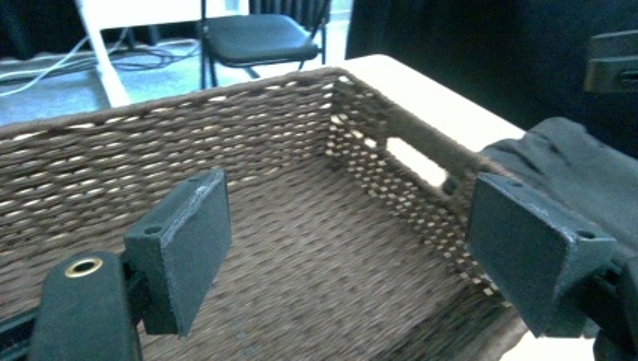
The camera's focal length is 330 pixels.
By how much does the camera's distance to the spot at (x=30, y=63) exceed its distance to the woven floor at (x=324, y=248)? 52.5 inches
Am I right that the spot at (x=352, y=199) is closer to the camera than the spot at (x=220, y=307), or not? nope
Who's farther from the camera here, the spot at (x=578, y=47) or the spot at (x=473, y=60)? the spot at (x=473, y=60)
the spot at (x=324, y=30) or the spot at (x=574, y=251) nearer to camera the spot at (x=574, y=251)
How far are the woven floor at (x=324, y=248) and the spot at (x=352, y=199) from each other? 2.9 inches
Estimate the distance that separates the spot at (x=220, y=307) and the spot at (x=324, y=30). 44.2 inches
